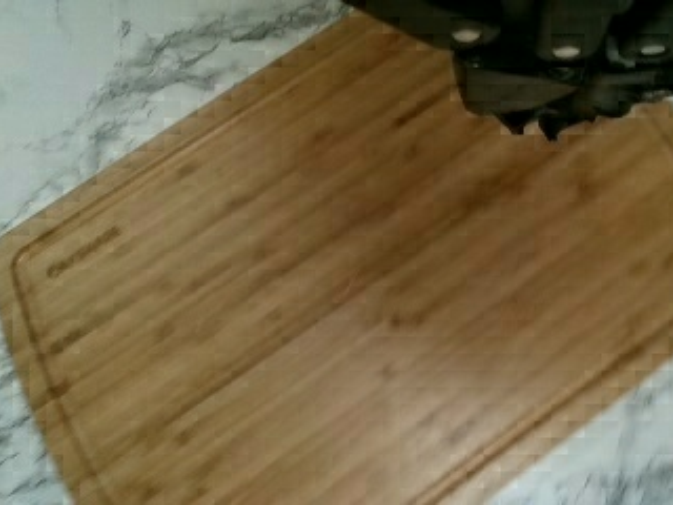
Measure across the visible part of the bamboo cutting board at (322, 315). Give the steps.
Physical span ~ 41.8 cm
Endpoints: (65, 478), (656, 106)
Span in pixels = sqrt((656 - 65)**2 + (478 - 106)**2) = 698 px
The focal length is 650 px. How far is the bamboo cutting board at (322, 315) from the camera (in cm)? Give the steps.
Distance = focal length * physical span / span in pixels = 650 * 41.8 / 698 = 38.9 cm
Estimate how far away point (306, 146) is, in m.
0.41
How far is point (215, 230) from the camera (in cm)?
40.4
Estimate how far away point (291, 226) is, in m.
0.40
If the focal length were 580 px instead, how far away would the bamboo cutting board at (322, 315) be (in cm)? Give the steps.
Distance = focal length * physical span / span in pixels = 580 * 41.8 / 698 = 34.7 cm
